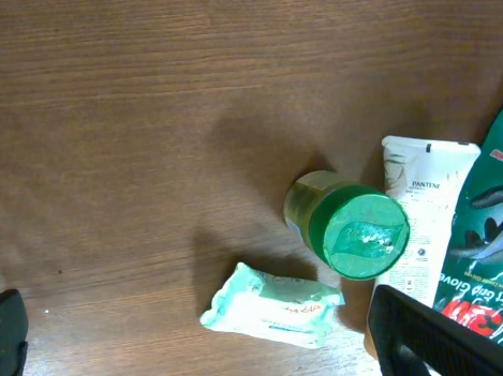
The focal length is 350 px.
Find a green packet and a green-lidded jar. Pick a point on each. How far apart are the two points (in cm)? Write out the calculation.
Green packet: at (275, 307), depth ≈ 30.0 cm
Green-lidded jar: at (348, 221), depth ≈ 23.9 cm
Difference across the image ≈ 9.0 cm
Depth difference = 30.0 - 23.9 = 6.1 cm
Distance = sqrt(difference across the image^2 + depth difference^2) = sqrt(9.0^2 + 6.1^2) = 10.9 cm
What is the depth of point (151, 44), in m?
0.280
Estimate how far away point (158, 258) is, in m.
0.321
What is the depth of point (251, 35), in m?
0.286
